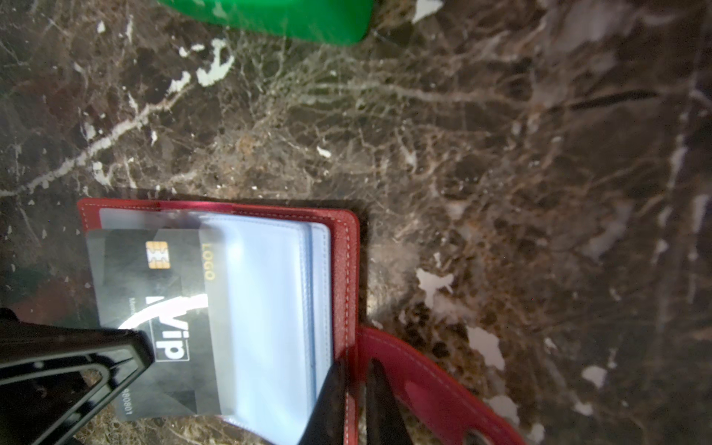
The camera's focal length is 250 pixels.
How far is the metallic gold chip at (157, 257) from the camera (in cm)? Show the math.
Actual size ≈ 1.1 cm
Edge pixels: (156, 241), (159, 269)
Size in the image = √((159 − 156)² + (269 − 241)²) = 28 px
Distance from the camera = focal length × actual size / size in the image = 250 × 1.1 / 28 = 9.8 cm
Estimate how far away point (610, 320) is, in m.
0.069
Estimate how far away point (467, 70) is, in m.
0.072
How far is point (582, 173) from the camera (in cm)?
6.6
